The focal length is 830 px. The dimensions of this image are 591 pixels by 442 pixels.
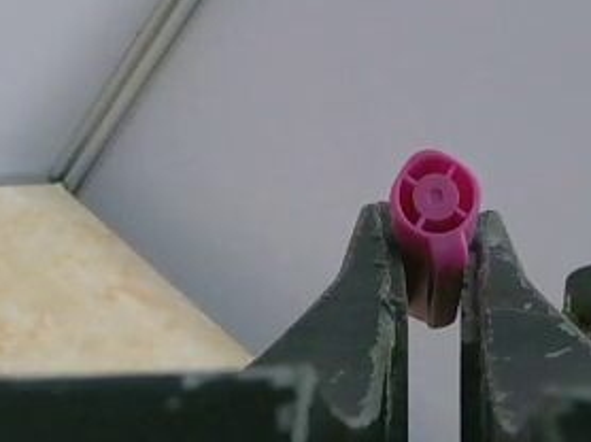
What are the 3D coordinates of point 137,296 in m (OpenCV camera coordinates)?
(-0.140, 0.066, 0.796)

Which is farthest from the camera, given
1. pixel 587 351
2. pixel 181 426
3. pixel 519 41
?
pixel 519 41

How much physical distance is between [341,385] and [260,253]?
0.80m

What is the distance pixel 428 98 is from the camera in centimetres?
78.9

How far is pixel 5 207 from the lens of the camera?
0.80m

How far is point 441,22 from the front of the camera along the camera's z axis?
779 millimetres

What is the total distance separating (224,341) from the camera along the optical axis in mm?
815

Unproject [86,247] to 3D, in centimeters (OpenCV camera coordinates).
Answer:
(-19.1, 2.2, 81.9)

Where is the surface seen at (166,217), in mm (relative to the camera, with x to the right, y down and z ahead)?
(-132, -5, 912)

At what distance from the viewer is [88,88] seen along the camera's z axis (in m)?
0.89

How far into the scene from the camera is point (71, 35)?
0.81 meters

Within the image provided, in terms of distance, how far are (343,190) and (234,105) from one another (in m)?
0.15

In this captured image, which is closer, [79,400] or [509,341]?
[79,400]

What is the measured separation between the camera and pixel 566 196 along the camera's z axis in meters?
0.74

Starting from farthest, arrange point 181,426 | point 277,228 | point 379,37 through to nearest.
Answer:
1. point 277,228
2. point 379,37
3. point 181,426

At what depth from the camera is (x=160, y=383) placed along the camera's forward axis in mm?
37

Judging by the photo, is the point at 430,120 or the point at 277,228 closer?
the point at 430,120

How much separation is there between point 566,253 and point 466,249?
0.67m

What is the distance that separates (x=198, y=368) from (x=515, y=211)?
31.4cm

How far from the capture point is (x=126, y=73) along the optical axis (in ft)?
2.96

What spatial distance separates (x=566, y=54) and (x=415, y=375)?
2.349ft

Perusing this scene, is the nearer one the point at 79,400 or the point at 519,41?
the point at 79,400

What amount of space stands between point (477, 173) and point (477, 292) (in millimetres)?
691
